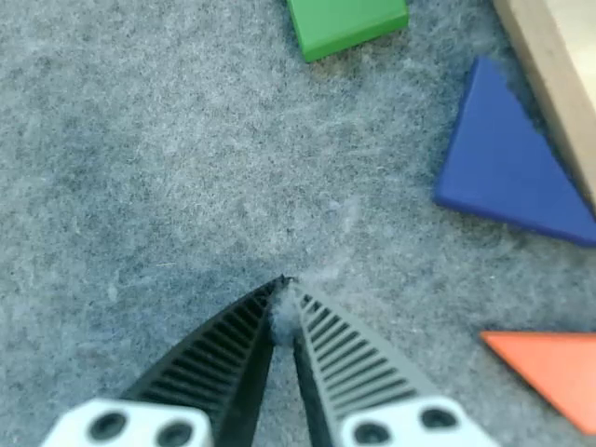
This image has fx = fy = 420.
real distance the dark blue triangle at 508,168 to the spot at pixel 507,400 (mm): 66
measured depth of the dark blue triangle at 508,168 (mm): 118
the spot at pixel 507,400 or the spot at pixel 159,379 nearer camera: spot at pixel 159,379
